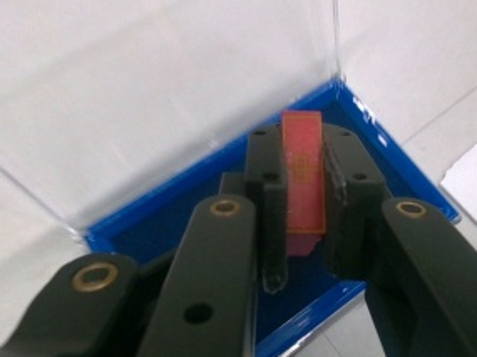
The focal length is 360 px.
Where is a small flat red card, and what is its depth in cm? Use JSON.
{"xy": [303, 170], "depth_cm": 10.7}
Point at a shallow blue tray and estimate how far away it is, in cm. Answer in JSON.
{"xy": [169, 228], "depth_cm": 14.8}
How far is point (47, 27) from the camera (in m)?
0.194
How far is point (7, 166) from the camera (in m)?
0.169
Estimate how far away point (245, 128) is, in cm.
17.9
